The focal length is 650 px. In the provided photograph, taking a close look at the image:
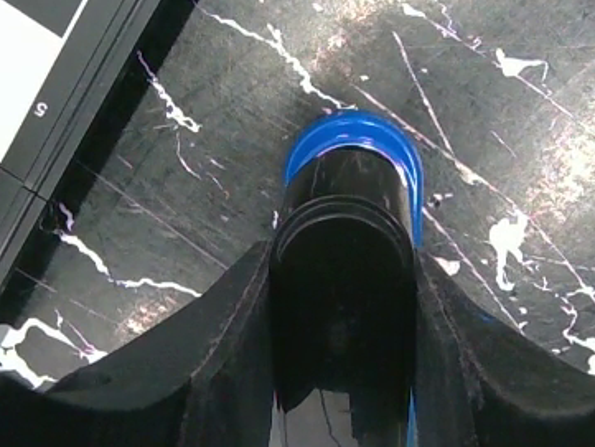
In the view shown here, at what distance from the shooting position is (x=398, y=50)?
0.164 meters

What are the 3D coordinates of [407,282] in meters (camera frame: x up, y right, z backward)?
(-0.011, 0.020, -0.119)

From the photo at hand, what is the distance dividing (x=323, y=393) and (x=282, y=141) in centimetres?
7.1

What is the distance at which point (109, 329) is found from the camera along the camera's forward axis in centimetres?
19.8

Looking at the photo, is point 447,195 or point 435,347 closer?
point 435,347

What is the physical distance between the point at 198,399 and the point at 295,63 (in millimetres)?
116

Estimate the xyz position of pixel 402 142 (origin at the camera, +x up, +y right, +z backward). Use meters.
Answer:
(0.021, 0.027, -0.164)

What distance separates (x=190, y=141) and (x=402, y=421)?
9.2 cm

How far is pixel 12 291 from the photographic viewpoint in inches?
7.84

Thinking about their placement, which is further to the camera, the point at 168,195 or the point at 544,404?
the point at 168,195

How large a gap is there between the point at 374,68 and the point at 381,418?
8.7 centimetres

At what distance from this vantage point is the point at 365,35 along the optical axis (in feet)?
0.540

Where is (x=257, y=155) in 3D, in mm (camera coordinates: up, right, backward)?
(19, -11, -177)

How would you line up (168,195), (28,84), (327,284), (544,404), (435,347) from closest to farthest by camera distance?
(544,404) → (435,347) → (327,284) → (28,84) → (168,195)

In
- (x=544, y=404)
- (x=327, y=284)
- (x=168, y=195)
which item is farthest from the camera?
(x=168, y=195)

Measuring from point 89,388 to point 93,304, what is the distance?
5.19 inches

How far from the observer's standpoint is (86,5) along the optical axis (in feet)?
0.499

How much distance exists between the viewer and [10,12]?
0.155 meters

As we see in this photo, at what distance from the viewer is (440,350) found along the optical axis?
0.093 metres

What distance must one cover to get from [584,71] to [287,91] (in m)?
0.078

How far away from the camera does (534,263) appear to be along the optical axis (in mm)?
174

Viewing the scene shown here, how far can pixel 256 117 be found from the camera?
0.573 ft

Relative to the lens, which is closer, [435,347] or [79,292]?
[435,347]
